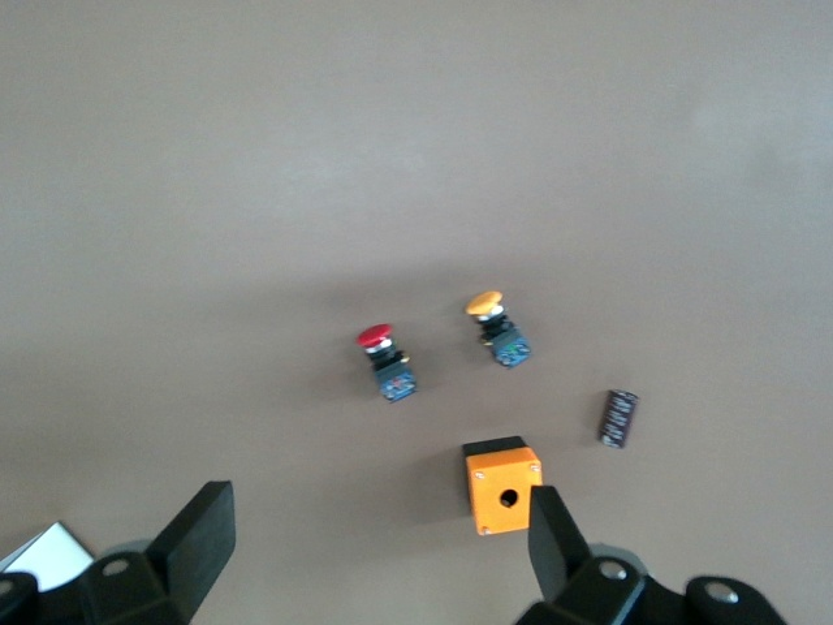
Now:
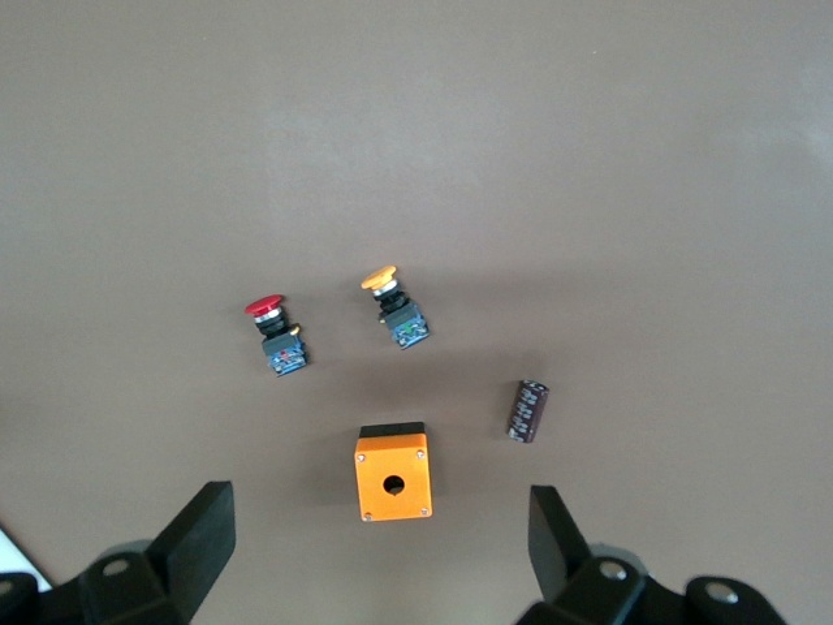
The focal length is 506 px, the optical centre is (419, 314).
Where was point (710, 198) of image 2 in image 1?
[774, 214]
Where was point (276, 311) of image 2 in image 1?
[388, 342]
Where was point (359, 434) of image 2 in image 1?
[464, 451]
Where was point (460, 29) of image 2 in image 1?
[551, 69]
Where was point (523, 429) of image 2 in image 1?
[618, 435]
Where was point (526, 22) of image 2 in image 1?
[610, 61]
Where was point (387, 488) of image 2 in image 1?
[502, 502]
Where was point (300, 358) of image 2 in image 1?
[411, 384]
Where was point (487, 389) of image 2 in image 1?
[579, 401]
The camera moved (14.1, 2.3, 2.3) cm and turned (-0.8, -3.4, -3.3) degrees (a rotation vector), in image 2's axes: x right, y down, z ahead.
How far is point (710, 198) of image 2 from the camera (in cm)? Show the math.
Match in image 1: (774, 214)
Lens distortion: small
With the camera's turn undone = (774, 214) rotated by (0.8, 3.4, 3.3) degrees = (828, 224)
Disparity in x = 828 - 710 = 118 px
Pixels from centre = 828 - 419 = 409 px
Depth = (focal length × move right - pixels from centre × move ahead) / disparity = (506 × 14.1 - 409 × 2.3) / 118 = (7134.6 - 940.7) / 118 = 6193.9 / 118 = 52.5 cm
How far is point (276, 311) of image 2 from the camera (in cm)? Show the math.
Match in image 1: (388, 342)
Lens distortion: small
With the camera's turn undone = (388, 342) rotated by (0.8, 3.4, 3.3) degrees = (417, 334)
Disparity in x = 417 - 276 = 141 px
Pixels from centre = 417 - 419 = -2 px
Depth = (focal length × move right - pixels from centre × move ahead) / disparity = (506 × 14.1 - (-2) × 2.3) / 141 = (7134.6 - (-4.6)) / 141 = 7139.2 / 141 = 50.6 cm
